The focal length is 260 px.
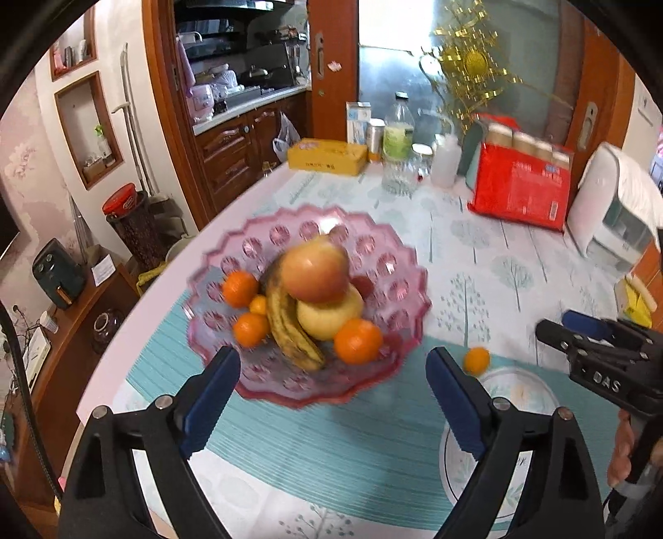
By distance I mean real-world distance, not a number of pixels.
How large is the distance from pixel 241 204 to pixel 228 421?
0.417m

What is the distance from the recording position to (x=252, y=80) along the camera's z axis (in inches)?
53.88

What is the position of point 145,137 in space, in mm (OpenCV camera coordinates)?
(-932, -727, 883)

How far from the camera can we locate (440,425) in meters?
0.228

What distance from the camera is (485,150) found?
1.280 ft

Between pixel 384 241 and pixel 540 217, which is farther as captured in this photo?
pixel 540 217

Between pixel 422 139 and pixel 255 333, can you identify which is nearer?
pixel 255 333

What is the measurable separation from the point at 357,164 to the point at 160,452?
59.1cm

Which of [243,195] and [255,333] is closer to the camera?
[255,333]

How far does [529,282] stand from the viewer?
1.152 feet

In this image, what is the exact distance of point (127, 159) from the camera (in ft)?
2.990

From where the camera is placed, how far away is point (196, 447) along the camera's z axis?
6.1 cm

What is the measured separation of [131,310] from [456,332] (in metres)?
1.413

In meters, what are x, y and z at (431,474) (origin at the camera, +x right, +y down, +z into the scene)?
(0.105, 0.200, 0.193)

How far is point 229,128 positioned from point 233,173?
0.290m

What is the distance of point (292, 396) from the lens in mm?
191

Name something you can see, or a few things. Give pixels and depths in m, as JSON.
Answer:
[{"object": "pink bowl", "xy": [398, 265], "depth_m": 0.306}]

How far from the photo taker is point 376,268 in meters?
0.328
